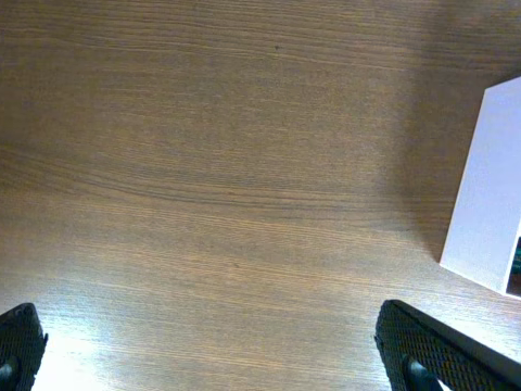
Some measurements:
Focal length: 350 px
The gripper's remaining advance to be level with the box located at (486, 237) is 19 cm.
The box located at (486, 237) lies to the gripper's right.
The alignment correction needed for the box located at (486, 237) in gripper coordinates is 24 cm right and 10 cm down.
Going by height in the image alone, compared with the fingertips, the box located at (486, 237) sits higher.
